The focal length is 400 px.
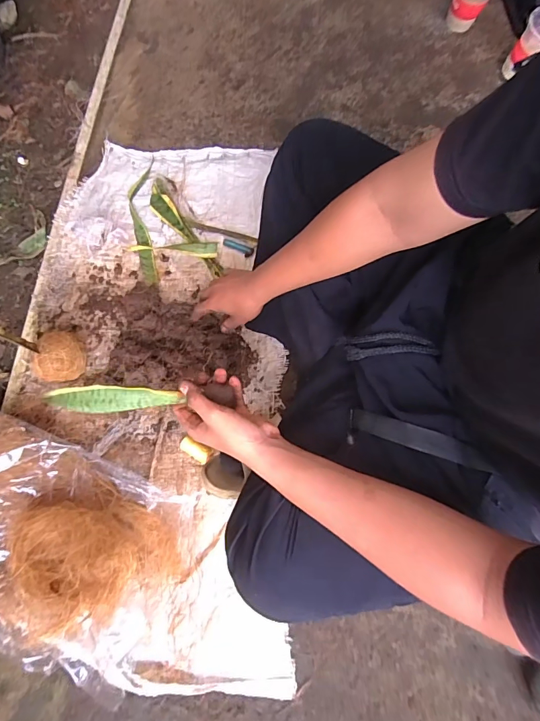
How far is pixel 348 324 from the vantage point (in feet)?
1.842

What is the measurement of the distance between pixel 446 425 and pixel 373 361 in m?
0.101

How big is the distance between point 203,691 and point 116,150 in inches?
38.06

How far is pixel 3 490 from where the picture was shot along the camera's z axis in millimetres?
567

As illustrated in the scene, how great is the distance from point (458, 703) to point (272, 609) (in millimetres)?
428

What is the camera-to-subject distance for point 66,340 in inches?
24.85

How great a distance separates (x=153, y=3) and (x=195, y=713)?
1.388m

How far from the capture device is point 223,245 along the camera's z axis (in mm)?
762

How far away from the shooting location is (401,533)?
36.4cm

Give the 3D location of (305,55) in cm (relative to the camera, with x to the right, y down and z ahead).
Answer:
(7.9, -69.4, 86.9)

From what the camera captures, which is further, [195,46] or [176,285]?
[195,46]

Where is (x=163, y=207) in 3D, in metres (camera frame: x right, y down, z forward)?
(-0.212, -0.304, 0.756)

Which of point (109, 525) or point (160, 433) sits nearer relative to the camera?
point (109, 525)

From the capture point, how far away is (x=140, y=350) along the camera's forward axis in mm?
669

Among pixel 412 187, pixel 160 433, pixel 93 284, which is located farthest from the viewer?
pixel 93 284

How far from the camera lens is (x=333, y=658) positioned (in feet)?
2.128

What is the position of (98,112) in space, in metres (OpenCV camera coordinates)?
(-0.377, -0.544, 0.817)

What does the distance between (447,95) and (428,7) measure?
267 millimetres

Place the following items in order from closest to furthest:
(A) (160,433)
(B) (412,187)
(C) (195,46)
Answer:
1. (B) (412,187)
2. (A) (160,433)
3. (C) (195,46)

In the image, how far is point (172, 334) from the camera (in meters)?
0.691

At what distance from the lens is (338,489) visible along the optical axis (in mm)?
400

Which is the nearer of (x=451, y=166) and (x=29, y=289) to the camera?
(x=451, y=166)

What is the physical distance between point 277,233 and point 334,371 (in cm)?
28.6
